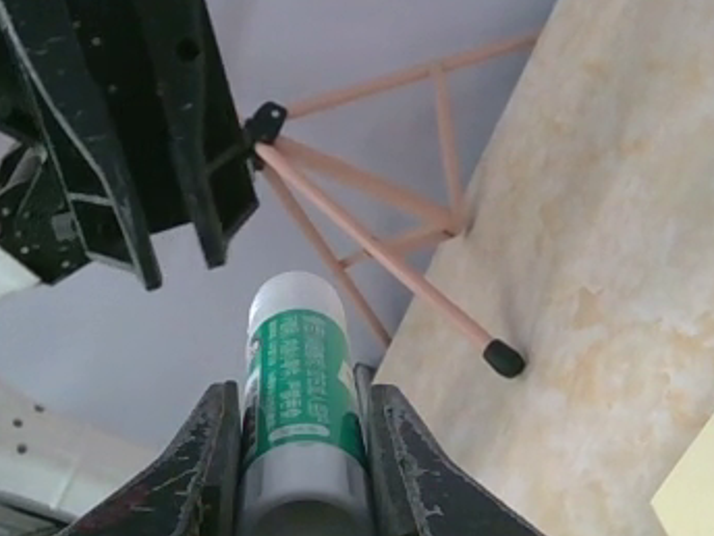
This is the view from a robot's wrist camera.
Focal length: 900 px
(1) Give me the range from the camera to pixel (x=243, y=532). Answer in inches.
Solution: About 3.4 in
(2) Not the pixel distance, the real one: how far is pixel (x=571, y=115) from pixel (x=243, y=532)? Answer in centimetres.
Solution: About 64.8 cm
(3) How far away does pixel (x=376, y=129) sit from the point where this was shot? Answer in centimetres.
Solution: About 89.6 cm
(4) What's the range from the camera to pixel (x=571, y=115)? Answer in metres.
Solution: About 0.693 m
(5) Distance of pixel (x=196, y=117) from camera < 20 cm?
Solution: No
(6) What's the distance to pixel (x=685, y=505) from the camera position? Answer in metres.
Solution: About 0.407 m
